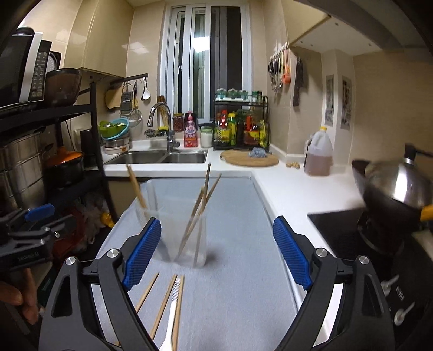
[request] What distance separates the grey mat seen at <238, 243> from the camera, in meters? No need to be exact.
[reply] 0.41 meters
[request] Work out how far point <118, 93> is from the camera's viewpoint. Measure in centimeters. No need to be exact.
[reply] 113 centimeters
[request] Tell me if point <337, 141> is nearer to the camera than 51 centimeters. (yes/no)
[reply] no
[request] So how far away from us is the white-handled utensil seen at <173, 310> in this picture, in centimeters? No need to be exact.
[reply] 23 centimeters
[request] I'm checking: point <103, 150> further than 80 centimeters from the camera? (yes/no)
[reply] yes
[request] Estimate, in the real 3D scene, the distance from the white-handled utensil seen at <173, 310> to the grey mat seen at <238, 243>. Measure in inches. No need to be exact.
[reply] 10 inches
